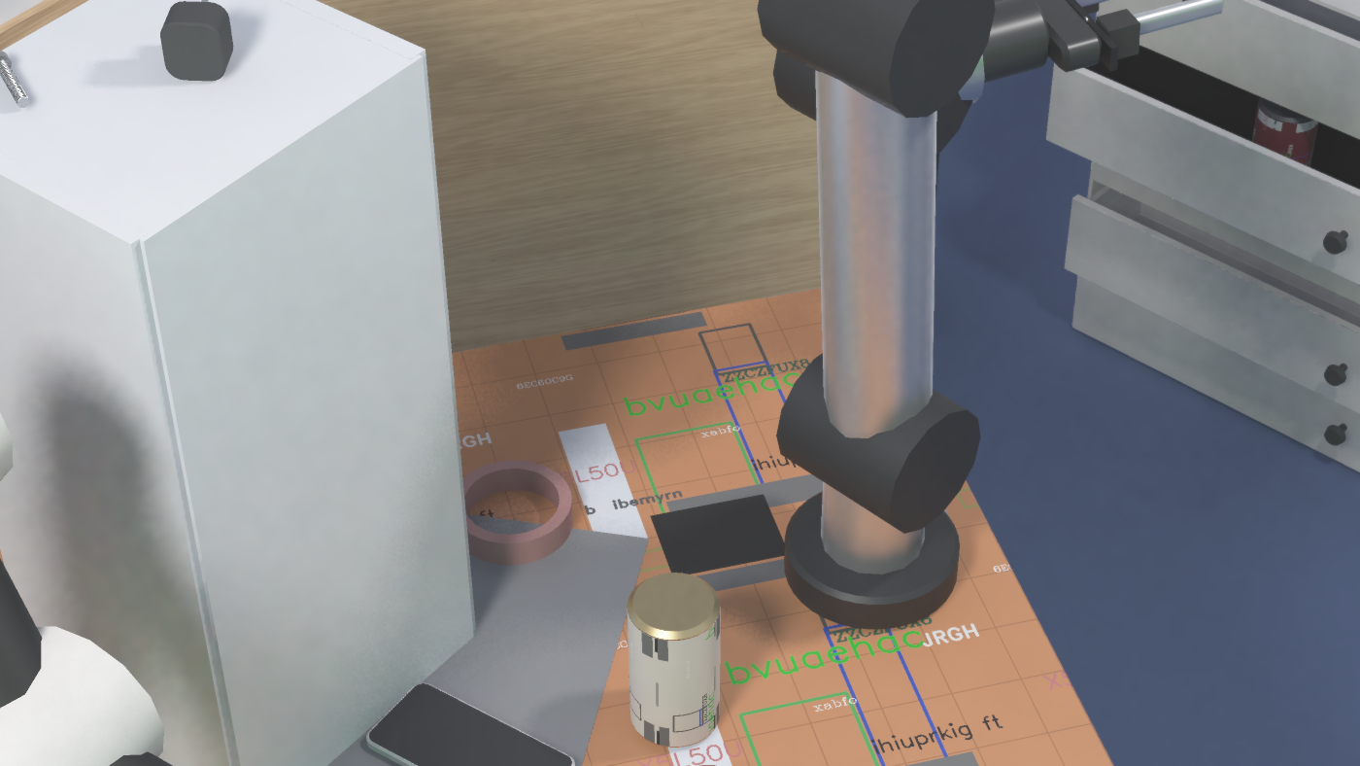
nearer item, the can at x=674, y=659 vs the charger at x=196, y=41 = The charger.
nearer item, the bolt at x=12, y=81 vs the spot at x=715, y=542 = The bolt at x=12, y=81.
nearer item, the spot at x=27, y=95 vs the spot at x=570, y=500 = The spot at x=27, y=95.
